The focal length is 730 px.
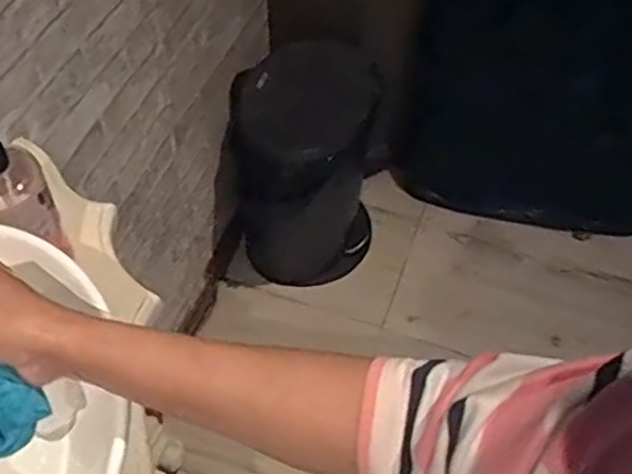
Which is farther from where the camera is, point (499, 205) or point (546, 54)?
point (499, 205)

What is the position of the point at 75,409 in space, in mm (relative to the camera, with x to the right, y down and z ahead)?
(-179, 129, 544)

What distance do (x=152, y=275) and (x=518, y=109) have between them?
96.1 centimetres

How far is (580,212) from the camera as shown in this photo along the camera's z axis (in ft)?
5.904

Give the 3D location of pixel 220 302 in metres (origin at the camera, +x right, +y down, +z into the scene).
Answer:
(-0.208, 0.142, 1.585)

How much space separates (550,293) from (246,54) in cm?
83.1

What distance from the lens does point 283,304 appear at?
5.209 feet

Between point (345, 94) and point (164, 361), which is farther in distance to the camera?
point (345, 94)

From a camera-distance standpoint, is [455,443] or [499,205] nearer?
[455,443]

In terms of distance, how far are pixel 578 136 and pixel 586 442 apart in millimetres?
1512

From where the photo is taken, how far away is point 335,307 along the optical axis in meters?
1.587

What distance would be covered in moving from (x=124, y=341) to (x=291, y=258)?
117.3cm

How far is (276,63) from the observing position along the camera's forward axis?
136.1 cm

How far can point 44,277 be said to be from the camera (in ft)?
1.832

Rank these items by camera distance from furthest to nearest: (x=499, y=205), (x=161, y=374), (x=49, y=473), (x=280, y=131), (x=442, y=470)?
(x=499, y=205) > (x=280, y=131) > (x=49, y=473) > (x=161, y=374) > (x=442, y=470)

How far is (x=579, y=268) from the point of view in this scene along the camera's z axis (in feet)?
5.341

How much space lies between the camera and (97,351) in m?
0.436

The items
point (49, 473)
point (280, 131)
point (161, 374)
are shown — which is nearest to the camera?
point (161, 374)

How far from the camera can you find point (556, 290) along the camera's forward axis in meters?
1.611

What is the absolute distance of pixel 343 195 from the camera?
5.607 ft

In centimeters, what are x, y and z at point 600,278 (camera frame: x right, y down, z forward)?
(63.0, 9.3, 161.8)

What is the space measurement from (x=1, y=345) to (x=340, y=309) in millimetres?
1179

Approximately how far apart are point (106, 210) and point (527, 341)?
108.7cm
